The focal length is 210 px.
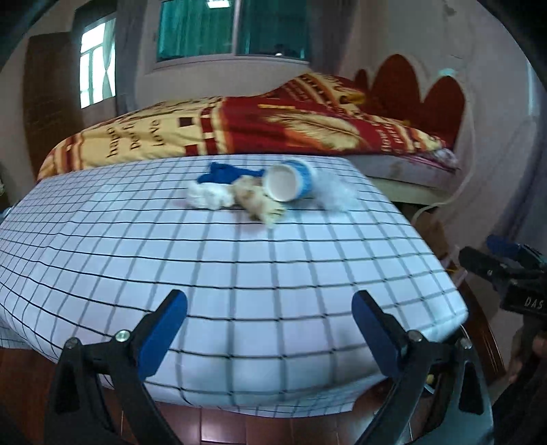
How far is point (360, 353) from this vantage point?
0.519 feet

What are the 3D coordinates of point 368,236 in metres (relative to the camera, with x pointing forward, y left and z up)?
(0.292, -0.153, -0.004)

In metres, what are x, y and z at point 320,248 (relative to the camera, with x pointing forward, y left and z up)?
(0.269, -0.069, -0.020)

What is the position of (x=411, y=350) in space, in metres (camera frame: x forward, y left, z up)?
(0.057, -0.055, -0.045)

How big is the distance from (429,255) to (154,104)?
2281 millimetres

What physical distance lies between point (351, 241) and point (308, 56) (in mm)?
2151

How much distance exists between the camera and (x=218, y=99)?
3.655 feet

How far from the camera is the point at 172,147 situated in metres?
0.535

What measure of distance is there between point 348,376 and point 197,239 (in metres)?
0.243

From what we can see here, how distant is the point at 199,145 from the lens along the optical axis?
53.9cm

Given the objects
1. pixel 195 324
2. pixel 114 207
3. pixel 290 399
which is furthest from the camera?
pixel 114 207

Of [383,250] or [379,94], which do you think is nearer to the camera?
[383,250]

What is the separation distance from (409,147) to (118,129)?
1.032 m

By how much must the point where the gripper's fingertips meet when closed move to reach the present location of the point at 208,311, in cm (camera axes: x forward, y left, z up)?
(6.1, 5.8, -4.2)

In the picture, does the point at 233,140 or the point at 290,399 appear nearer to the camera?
the point at 290,399

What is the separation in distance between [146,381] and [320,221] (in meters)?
0.306

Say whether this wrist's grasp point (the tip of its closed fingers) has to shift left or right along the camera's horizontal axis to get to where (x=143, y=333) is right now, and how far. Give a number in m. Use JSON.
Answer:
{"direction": "left", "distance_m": 0.052}

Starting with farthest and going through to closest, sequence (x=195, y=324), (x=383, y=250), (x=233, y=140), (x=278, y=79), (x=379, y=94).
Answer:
(x=278, y=79), (x=379, y=94), (x=233, y=140), (x=383, y=250), (x=195, y=324)

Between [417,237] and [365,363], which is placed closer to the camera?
[365,363]

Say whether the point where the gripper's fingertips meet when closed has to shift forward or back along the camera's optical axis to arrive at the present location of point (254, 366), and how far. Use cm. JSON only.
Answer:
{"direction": "forward", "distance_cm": 2.1}

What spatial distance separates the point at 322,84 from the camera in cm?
119.8

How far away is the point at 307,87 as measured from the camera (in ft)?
4.195

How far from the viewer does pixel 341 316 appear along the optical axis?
0.623 ft

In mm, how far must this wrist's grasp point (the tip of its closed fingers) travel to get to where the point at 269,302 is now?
81

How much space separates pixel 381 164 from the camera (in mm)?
647

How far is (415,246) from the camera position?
275 mm

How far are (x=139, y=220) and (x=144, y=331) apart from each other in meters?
0.286
